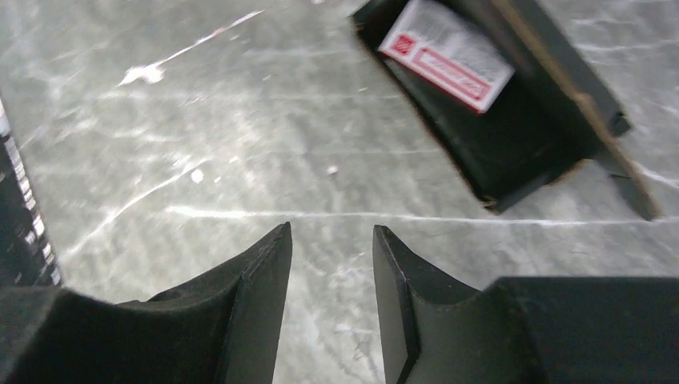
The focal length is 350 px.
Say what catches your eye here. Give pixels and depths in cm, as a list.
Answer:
- box (512, 136): 20.3 cm

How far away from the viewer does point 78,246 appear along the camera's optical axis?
10.09 inches

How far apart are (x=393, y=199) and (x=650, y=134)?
147mm

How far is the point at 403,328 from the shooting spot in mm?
77

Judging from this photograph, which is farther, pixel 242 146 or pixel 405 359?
pixel 242 146

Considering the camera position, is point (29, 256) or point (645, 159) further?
point (29, 256)

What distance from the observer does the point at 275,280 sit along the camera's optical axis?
0.390ft

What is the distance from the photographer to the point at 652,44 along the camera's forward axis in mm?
190

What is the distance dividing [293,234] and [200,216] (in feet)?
0.222

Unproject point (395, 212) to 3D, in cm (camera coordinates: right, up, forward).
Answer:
(3.1, -1.4, 21.6)

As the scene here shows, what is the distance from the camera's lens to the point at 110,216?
251 mm

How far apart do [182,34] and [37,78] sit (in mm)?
124

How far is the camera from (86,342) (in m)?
0.037

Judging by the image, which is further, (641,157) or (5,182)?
(5,182)

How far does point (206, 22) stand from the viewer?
0.770 ft

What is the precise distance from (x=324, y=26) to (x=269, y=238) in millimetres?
155

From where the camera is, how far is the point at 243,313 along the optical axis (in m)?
0.082

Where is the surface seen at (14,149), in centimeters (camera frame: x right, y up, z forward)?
(-25.4, 3.2, 26.4)
